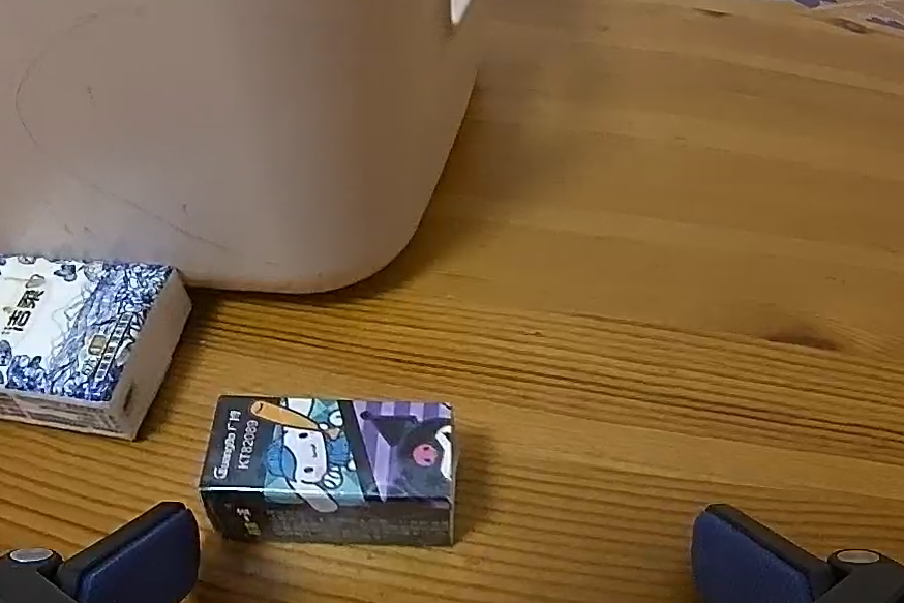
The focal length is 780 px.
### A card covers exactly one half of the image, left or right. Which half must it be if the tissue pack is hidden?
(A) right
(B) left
(B) left

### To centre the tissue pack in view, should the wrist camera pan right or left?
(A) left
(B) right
(A) left

